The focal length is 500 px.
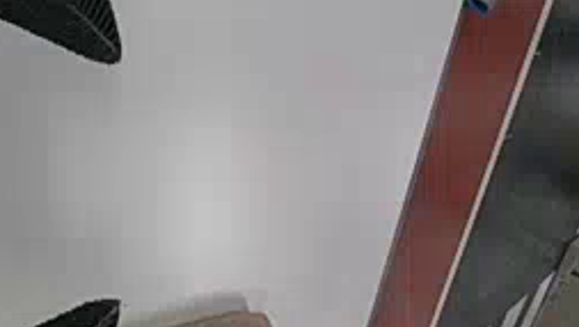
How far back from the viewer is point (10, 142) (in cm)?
24.3

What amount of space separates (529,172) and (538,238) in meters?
1.347

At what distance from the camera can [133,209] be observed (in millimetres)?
306

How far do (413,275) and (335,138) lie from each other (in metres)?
2.568

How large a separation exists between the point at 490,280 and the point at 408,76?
3979 mm

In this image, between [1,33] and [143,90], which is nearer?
[1,33]

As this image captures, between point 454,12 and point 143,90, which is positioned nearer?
point 143,90

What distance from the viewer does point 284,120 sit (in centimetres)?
36.8

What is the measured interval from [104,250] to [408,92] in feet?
1.003

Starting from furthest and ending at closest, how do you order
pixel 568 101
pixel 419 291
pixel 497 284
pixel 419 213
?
pixel 497 284
pixel 568 101
pixel 419 291
pixel 419 213

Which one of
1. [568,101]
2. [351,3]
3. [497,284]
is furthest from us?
[497,284]

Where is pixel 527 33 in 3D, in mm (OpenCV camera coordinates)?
(1281, -702, 2618)

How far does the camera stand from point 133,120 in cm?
28.4

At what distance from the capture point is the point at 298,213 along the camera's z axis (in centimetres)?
42.4

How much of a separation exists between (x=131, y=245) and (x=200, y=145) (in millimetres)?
77

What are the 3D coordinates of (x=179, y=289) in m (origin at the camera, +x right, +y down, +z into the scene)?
(-0.079, 0.092, 0.361)

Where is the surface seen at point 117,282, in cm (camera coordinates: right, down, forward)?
(-10.9, 7.6, 31.9)

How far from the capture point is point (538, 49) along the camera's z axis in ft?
9.217

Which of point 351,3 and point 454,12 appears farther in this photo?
point 454,12

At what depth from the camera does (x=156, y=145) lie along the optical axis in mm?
300

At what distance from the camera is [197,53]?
0.295m

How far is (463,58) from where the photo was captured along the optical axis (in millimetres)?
2228

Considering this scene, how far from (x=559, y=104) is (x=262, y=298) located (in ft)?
11.946
